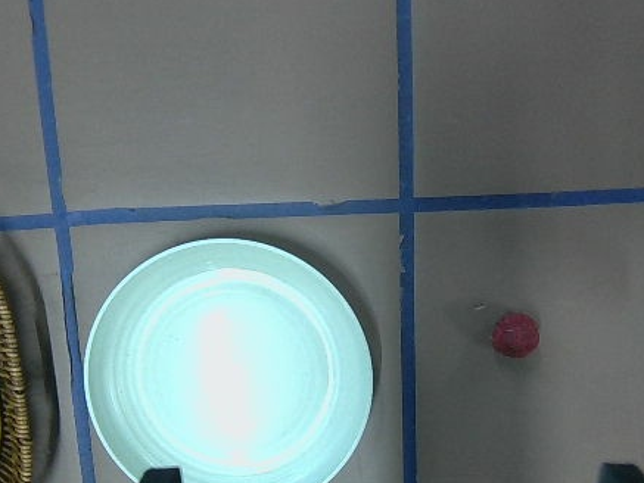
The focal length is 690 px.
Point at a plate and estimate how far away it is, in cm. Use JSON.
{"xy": [230, 370], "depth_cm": 48.6}
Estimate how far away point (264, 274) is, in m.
0.466
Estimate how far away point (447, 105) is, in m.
0.455
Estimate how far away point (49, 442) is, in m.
0.507
